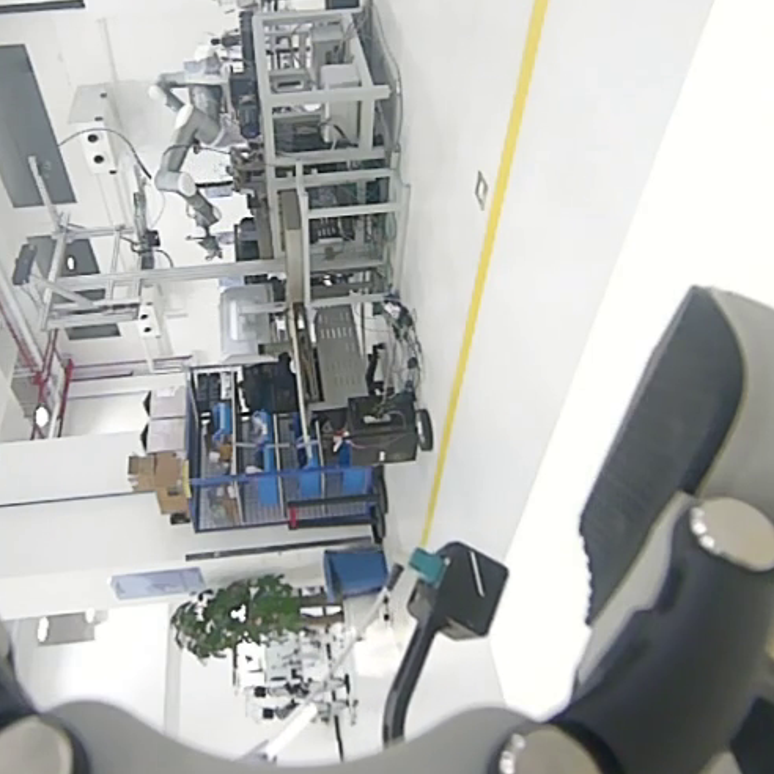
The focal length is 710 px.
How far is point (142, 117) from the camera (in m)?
6.298
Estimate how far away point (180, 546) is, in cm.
564.6
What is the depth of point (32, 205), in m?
6.692
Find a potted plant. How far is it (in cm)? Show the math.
Position in the image: (257, 608)
Endpoints: (175, 635), (299, 595)
Span in the image = √((299 − 175)² + (635 − 595)²) = 130 px
Actual span ≈ 113.2 cm
Depth = focal length × actual span / span in the image = 710 × 113.2 / 130 = 618.2 cm
